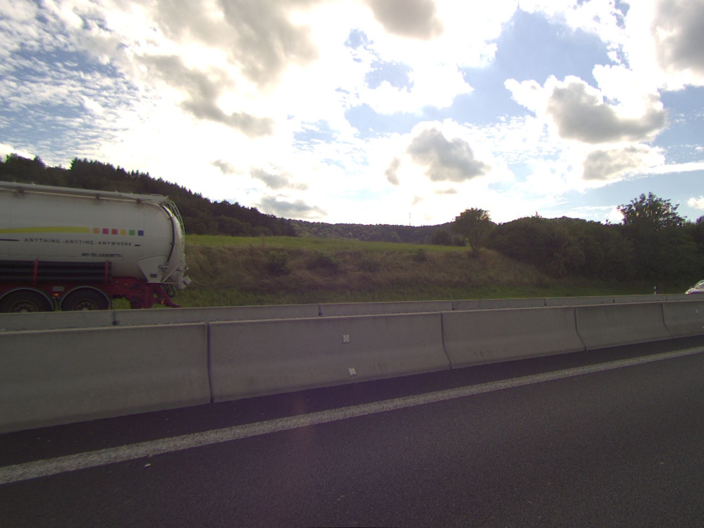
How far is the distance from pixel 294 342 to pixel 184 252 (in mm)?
8885

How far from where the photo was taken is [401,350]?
622 cm

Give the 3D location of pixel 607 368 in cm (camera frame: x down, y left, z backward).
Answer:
(154, -394, -664)

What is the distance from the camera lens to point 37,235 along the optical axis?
11176 millimetres

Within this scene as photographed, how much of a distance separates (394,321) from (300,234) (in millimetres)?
34053

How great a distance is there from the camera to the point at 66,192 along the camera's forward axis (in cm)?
1184

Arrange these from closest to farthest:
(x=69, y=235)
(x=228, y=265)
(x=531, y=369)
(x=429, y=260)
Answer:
(x=531, y=369) < (x=69, y=235) < (x=228, y=265) < (x=429, y=260)

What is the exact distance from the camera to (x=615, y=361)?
715 centimetres

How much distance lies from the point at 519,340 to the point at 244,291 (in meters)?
18.7

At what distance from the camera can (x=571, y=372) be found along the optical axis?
6.33m

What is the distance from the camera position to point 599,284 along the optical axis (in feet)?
143

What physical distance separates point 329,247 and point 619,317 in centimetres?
2349

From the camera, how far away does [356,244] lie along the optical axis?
34035mm

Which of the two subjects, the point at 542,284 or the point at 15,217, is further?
the point at 542,284

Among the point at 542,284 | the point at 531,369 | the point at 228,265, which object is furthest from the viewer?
the point at 542,284

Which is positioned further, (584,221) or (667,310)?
(584,221)

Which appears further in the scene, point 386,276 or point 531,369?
point 386,276

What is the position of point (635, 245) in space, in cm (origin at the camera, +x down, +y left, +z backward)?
(-200, -3243, -4950)

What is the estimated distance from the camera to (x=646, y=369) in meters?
6.71

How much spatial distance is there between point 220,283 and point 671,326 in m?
12.9

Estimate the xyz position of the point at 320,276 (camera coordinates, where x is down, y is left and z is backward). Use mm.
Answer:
(796, 2006, -27411)

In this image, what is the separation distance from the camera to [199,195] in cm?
1354

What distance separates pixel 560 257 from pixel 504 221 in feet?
20.5
